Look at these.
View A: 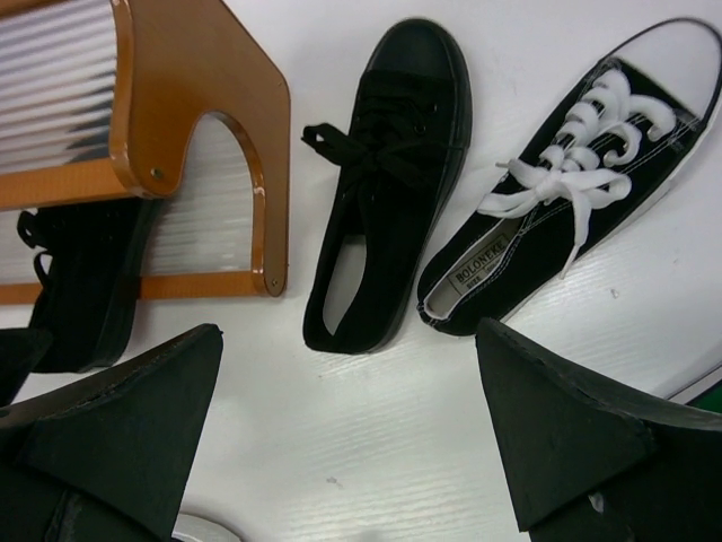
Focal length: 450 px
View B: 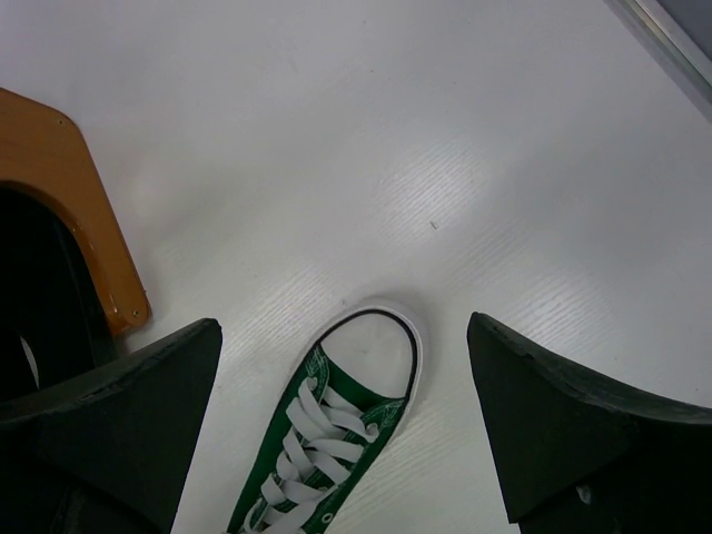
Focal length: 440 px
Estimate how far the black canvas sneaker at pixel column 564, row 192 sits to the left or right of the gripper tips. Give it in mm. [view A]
110 mm to the right, roughly.

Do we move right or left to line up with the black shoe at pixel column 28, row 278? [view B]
I'd say left.

